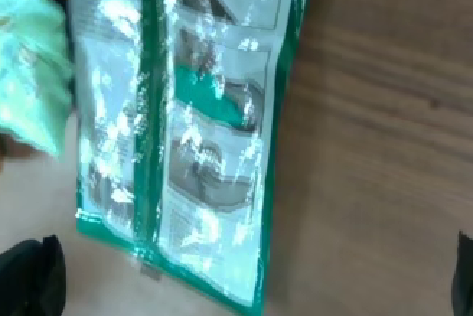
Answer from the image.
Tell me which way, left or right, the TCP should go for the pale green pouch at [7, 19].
left
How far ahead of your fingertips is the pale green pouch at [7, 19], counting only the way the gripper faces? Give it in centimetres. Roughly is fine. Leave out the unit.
15
